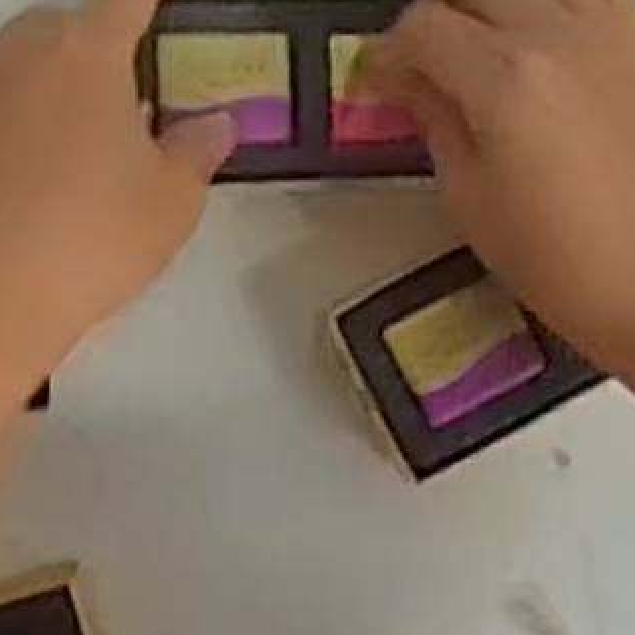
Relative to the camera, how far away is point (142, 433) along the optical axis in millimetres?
460

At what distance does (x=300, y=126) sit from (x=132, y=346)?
0.084 metres

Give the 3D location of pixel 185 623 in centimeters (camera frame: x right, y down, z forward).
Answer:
(-3.9, 9.0, 46.6)

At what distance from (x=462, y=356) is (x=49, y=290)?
0.468 feet

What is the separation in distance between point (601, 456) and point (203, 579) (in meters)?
0.127

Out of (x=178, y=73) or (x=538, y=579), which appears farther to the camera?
(x=538, y=579)

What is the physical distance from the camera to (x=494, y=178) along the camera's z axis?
389 millimetres

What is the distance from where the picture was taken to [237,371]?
464mm

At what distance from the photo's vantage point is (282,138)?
432 millimetres

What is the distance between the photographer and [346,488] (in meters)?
0.472

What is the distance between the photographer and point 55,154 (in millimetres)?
356

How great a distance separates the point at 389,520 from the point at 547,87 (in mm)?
157

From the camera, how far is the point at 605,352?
390 millimetres

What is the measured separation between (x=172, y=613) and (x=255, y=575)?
2.7 cm

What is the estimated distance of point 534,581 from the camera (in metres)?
0.480

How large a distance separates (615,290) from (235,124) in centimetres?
11.8

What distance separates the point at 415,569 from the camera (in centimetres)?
47.6

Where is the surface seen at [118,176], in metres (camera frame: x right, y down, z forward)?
(-0.047, -0.033, 0.360)

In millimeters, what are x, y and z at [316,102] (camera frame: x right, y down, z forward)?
(0, -62, 435)
